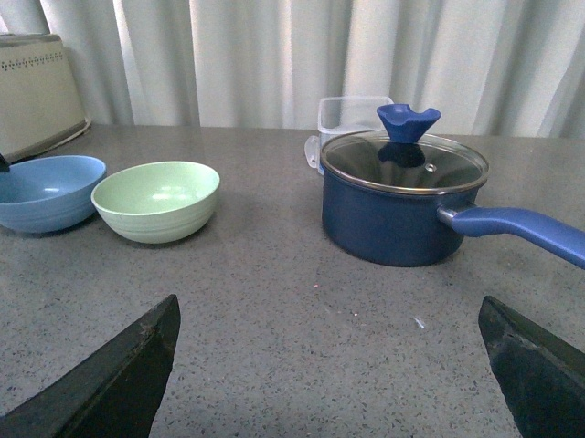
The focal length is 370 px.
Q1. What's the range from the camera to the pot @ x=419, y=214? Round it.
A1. about 32 cm

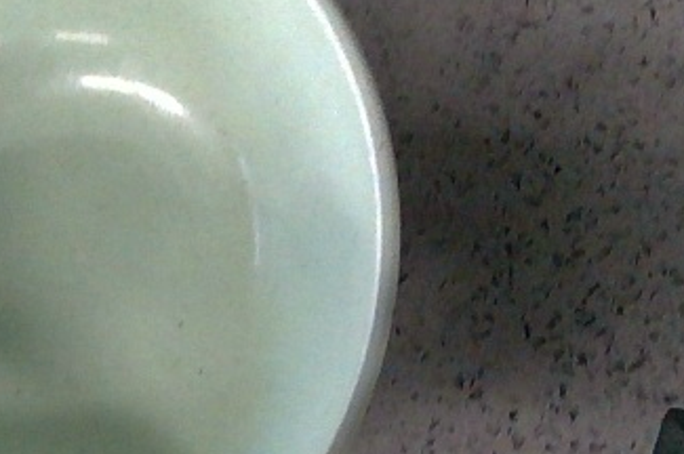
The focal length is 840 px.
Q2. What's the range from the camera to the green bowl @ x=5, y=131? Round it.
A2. about 18 cm

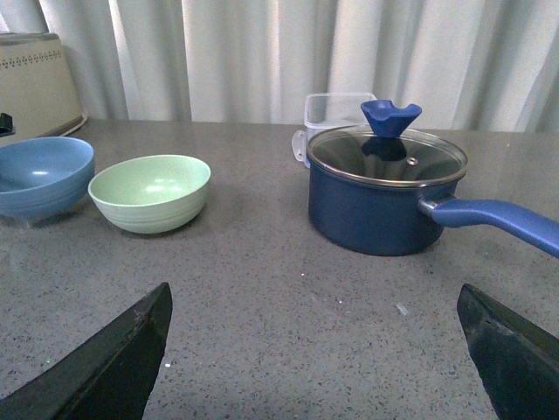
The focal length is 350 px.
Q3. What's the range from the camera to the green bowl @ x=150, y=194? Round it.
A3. about 45 cm

